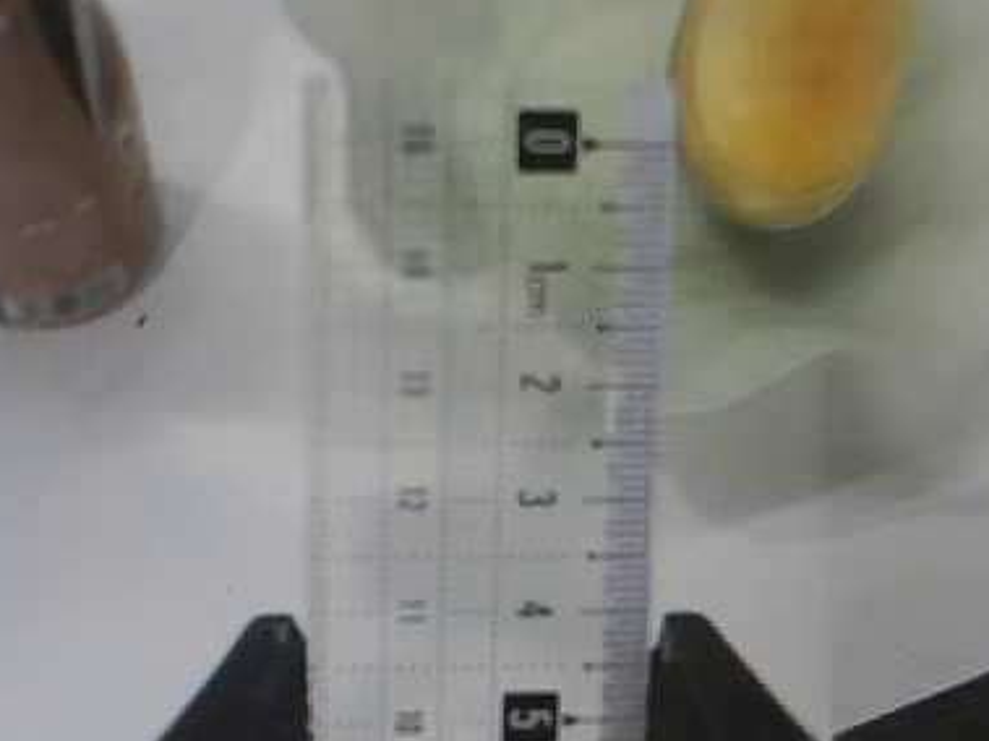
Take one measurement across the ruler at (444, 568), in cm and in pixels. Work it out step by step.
True size: about 3.1 cm
Endpoints: (313, 568), (649, 569)
Apparent size = sqrt((649 - 313)^2 + (569 - 568)^2) = 336 px
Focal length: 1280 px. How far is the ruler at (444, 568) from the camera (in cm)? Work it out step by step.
Depth = focal length * true size / apparent size = 1280 * 3.1 / 336 = 11.8 cm
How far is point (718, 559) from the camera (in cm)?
32.9
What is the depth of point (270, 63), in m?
0.369
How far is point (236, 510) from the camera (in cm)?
32.0
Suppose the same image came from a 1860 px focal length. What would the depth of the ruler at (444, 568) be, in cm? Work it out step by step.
Depth = focal length * true size / apparent size = 1860 * 3.1 / 336 = 17.2 cm
